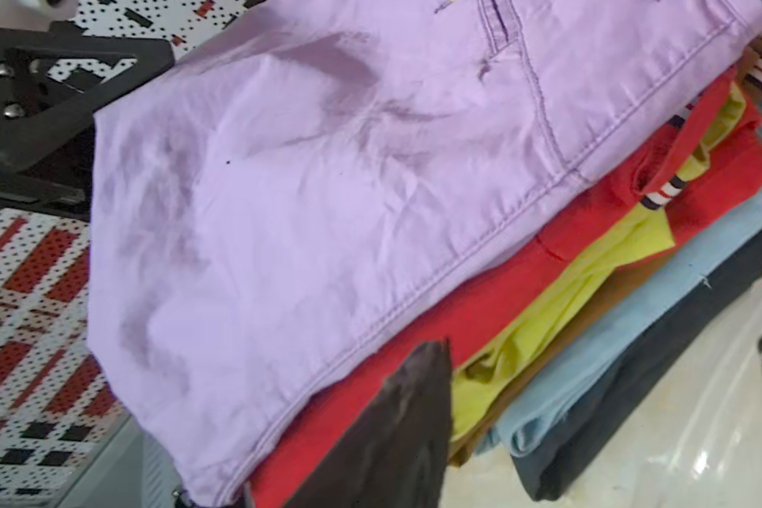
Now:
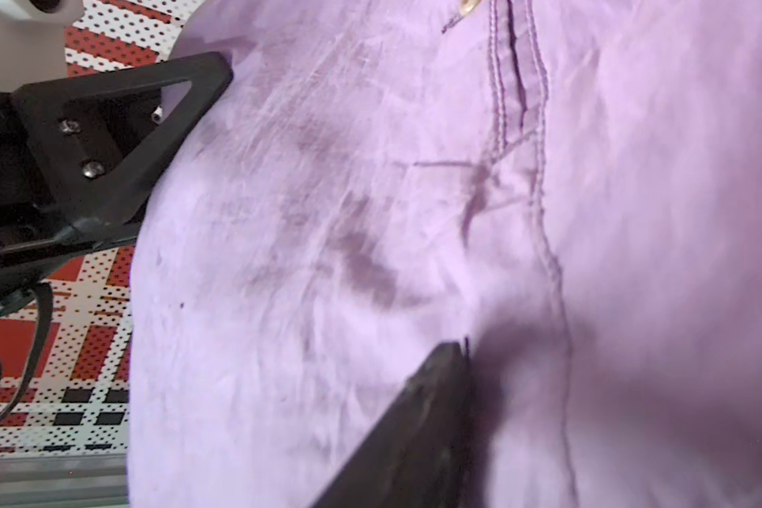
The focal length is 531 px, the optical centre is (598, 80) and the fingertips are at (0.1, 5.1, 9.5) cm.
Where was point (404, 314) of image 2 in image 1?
[439, 120]
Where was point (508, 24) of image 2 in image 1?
out of view
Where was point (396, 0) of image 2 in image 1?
[382, 0]
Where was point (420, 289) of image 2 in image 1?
[450, 111]
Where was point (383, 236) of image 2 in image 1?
[414, 105]
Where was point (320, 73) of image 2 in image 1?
[323, 48]
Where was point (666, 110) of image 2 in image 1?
[592, 9]
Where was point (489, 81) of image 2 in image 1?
[482, 27]
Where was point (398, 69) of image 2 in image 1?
[399, 39]
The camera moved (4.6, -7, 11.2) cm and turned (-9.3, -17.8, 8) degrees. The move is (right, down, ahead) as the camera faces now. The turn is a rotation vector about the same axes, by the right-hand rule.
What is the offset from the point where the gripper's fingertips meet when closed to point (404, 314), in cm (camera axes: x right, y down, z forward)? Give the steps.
In image 1: (439, 120)
Lens distortion: small
With the camera's turn undone = (439, 120) rotated by (9.3, 17.8, -8) degrees = (609, 43)
Shift in y = 43 - 314 = -271 px
Pixels from centre = 43 - 80 = -37 px
Depth = (focal length * move down - pixels from centre * move ahead) / shift = (531 * (-7) - (-37) * 11.2) / (-271) = (-3717 - (-414.4)) / (-271) = -3302.6 / (-271) = 12.2 cm
Right of the camera: about -4.5 cm
Down from the camera: about 5.0 cm
Offset = (right, down, depth) - fingertips = (-4.5, 5.0, 12.2) - (0.1, 5.1, 9.5) = (-4.6, -0.1, 2.7) cm
Would closing now pinch that exact spot? no
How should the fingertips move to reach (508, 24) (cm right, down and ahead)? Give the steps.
In image 1: out of view, so can't triangulate
Estimated depth: about 14.0 cm
Right of the camera = (x - centre x) * depth / focal length = (508 - 598) * 14.0 / 531 = -2.4 cm
Down from the camera = (y - centre y) * depth / focal length = (24 - 80) * 14.0 / 531 = -1.5 cm
Offset = (right, down, depth) - fingertips = (-2.4, -1.5, 14.0) - (0.1, 5.1, 9.5) = (-2.5, -6.6, 4.5) cm
Would closing now pinch that exact spot? no
